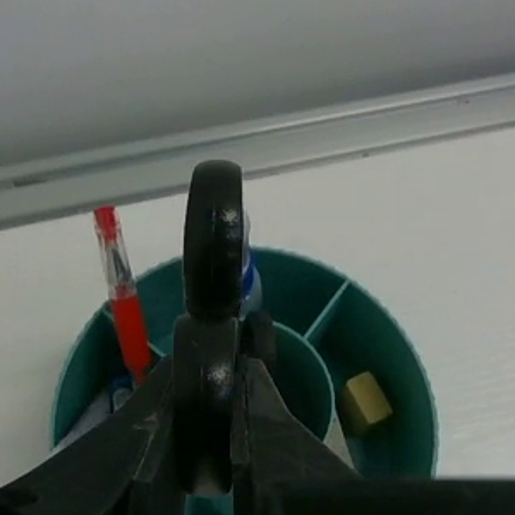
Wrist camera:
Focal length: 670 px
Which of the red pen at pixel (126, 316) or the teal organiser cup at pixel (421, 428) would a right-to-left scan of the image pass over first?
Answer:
The teal organiser cup.
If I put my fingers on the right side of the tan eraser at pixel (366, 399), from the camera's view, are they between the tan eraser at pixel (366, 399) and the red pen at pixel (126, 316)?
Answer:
No.
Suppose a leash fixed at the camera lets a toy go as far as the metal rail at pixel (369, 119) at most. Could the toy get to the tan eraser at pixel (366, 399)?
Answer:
Yes.
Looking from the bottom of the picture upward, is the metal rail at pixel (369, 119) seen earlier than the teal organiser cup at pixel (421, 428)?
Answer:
No.
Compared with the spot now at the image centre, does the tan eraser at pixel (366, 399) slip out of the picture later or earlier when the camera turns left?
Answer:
Earlier.
